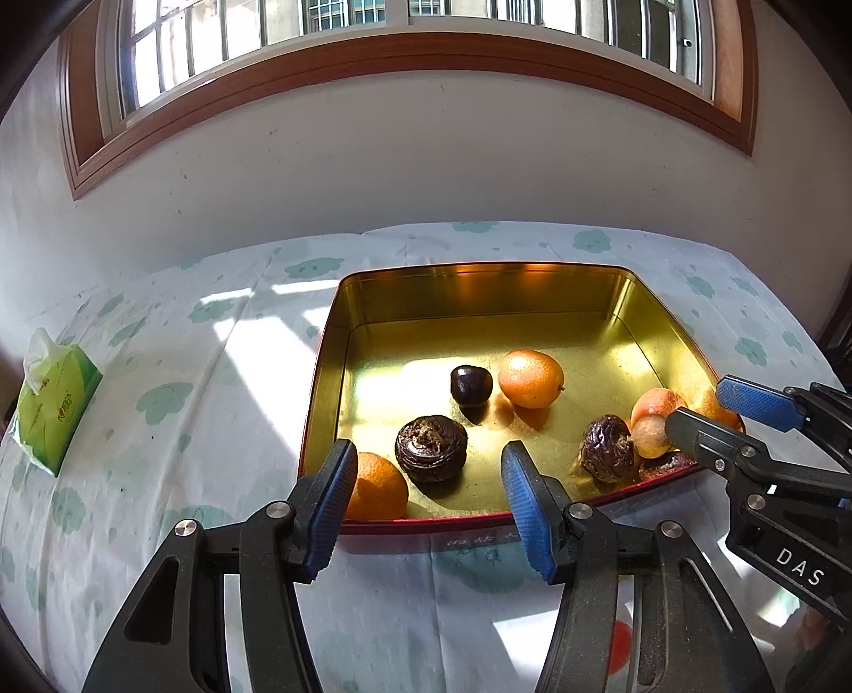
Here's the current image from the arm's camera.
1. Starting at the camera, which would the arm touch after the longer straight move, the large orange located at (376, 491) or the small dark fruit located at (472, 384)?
The small dark fruit
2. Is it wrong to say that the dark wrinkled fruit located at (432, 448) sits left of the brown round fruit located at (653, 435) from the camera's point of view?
No
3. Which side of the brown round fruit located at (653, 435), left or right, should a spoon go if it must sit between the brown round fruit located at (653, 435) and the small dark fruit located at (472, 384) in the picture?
Left
